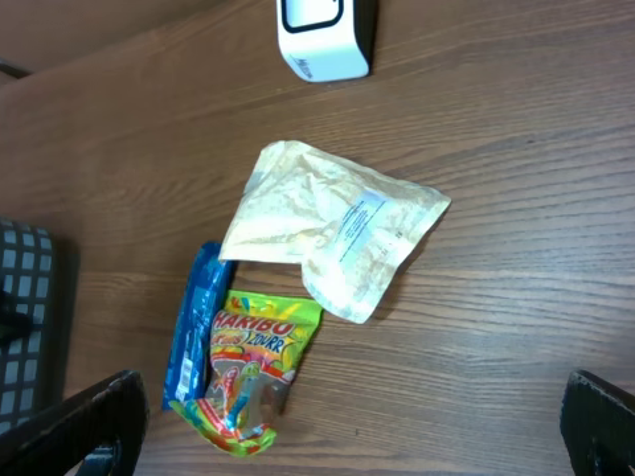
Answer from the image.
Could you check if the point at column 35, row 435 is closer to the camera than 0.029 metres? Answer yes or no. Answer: no
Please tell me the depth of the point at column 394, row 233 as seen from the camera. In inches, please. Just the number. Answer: 14.8
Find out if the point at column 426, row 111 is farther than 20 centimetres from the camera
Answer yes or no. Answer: yes
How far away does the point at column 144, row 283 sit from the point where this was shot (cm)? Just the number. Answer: 59.0
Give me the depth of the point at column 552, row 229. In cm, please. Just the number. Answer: 34.1
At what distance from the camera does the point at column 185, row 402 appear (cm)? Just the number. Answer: 44.4
